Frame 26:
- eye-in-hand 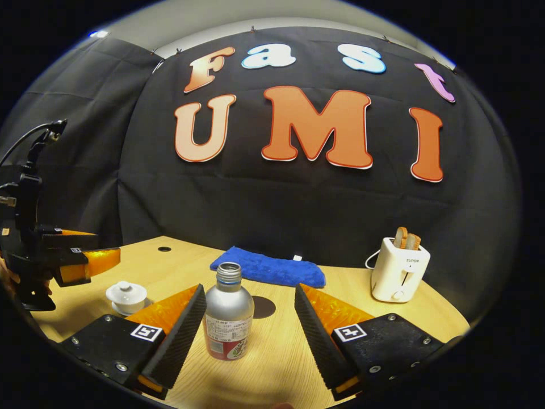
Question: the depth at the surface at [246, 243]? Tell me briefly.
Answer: About 66.5 centimeters from the camera.

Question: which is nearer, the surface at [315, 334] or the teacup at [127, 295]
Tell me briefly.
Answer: The surface at [315, 334], it seems.

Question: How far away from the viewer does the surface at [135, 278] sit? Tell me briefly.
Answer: Looks like 36.7 centimeters.

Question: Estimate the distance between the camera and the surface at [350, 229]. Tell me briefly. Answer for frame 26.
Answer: Looks like 57.9 centimeters.

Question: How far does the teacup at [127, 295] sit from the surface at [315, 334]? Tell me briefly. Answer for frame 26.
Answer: The distance is about 35.3 centimeters.

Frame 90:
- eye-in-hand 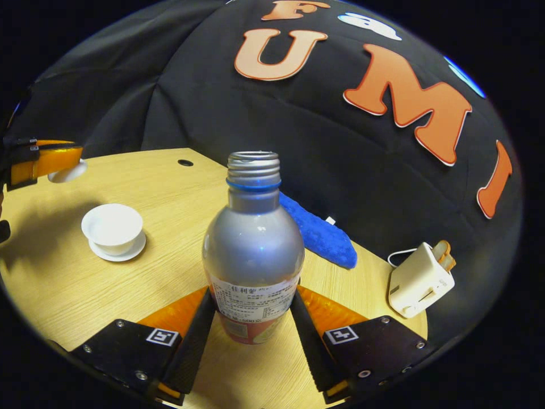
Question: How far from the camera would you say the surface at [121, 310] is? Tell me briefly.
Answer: It's roughly 12.6 centimeters from the lens.

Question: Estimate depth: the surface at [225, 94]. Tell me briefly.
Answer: I'd estimate 50.8 centimeters.

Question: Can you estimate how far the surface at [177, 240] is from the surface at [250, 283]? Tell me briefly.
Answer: They're about 25.9 centimeters apart.

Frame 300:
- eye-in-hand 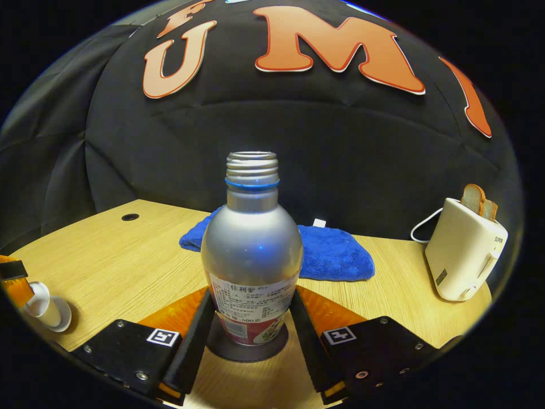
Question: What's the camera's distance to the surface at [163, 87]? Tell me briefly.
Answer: It's roughly 34.0 centimeters from the lens.

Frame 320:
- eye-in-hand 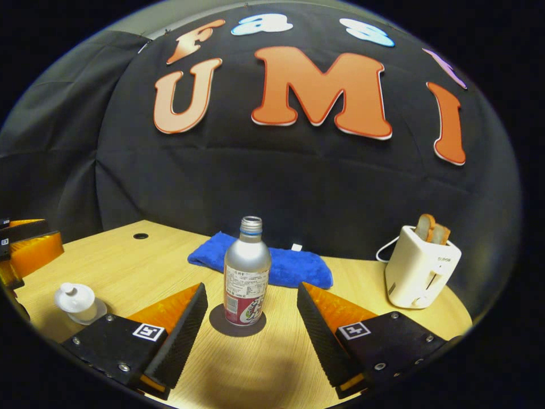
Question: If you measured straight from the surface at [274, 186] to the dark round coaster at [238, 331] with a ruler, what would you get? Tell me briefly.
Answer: Estimated: 38.6 centimeters.

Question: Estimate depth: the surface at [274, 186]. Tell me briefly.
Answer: The camera is 47.8 centimeters from the surface at [274, 186].

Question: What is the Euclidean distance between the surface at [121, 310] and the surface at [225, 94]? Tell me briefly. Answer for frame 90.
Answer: roughly 70.0 centimeters

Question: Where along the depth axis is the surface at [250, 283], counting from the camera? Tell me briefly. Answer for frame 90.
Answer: Roughly 8.1 centimeters from the viewpoint.

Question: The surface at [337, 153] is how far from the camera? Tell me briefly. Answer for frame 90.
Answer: I'd say 46.1 centimeters.

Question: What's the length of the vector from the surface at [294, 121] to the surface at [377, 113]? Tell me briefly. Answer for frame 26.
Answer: I get 30.8 centimeters.

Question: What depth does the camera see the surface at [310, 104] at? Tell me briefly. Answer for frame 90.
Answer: I'd say 42.2 centimeters.

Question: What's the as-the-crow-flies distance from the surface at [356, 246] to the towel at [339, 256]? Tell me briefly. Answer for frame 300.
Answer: Approximately 5.3 centimeters.

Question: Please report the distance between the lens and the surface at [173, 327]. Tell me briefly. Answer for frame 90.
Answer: 6.9 centimeters from the camera.

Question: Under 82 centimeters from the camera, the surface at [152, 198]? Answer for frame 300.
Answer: yep

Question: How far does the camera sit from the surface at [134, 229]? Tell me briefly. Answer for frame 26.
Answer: Roughly 71.5 centimeters from the viewpoint.

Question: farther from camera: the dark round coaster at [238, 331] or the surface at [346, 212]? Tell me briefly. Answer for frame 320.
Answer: The surface at [346, 212], I'd say.

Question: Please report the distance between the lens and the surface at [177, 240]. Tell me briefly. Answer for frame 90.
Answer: The camera is 28.5 centimeters from the surface at [177, 240].

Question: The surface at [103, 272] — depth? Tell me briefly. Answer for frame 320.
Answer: The camera is 26.3 centimeters from the surface at [103, 272].

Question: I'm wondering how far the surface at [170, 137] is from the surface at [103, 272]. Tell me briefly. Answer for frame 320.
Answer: Close to 50.6 centimeters.

